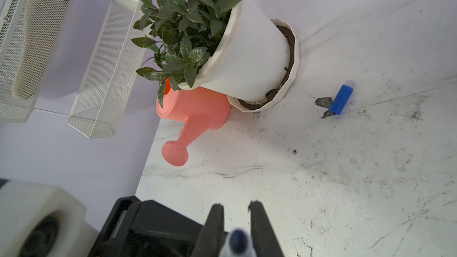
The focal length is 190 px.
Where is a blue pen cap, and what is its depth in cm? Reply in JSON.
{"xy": [343, 95], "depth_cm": 23.7}
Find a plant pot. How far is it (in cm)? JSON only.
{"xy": [241, 71], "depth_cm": 25.8}
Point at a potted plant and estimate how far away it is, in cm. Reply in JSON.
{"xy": [216, 44], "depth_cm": 22.9}
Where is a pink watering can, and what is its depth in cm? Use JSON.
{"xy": [199, 107], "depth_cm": 35.2}
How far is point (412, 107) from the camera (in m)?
0.20
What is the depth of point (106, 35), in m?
0.53
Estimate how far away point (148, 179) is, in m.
0.60
